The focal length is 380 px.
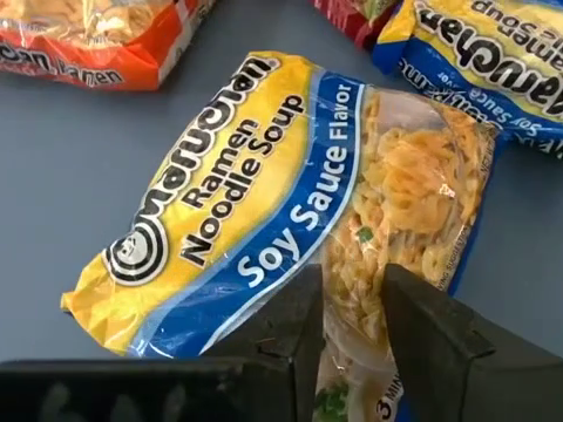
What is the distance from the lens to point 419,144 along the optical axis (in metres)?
0.123

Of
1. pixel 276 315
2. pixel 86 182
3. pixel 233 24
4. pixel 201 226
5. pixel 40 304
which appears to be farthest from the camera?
pixel 233 24

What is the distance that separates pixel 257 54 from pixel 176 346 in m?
0.112

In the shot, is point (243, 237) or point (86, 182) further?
point (86, 182)

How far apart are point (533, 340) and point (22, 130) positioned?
0.232 m

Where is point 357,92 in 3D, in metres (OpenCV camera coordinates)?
(0.028, -0.044, 0.137)

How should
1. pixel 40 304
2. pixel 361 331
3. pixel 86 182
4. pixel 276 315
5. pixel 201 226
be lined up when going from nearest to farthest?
pixel 276 315 < pixel 361 331 < pixel 201 226 < pixel 40 304 < pixel 86 182

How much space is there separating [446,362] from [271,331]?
3.1cm

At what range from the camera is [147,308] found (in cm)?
11.8

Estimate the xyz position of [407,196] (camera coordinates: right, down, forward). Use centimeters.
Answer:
(3.9, -0.5, 11.5)

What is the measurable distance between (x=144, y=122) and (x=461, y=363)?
6.59 inches

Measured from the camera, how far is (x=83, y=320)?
0.396 ft

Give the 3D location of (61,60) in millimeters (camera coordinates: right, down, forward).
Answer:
(-97, -67, 179)

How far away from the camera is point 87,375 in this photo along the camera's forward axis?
0.037 meters

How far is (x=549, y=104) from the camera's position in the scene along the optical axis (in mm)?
134

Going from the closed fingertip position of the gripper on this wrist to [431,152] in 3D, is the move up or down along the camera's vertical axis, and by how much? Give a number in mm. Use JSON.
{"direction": "up", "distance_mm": 39}

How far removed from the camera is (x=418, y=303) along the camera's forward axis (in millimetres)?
77

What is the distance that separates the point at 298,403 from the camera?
64mm

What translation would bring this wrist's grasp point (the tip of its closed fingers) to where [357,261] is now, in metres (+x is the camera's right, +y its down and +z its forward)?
(0.001, -0.005, 0.000)

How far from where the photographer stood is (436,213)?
0.112 metres

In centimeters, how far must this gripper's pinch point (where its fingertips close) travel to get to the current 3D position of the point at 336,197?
2.7

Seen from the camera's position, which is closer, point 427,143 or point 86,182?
point 427,143

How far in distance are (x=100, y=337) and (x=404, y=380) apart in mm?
89

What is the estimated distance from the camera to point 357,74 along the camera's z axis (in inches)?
7.01

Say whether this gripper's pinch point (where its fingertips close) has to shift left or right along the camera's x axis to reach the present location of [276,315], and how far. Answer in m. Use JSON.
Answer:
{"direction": "left", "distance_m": 0.022}

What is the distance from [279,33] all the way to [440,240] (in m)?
0.142
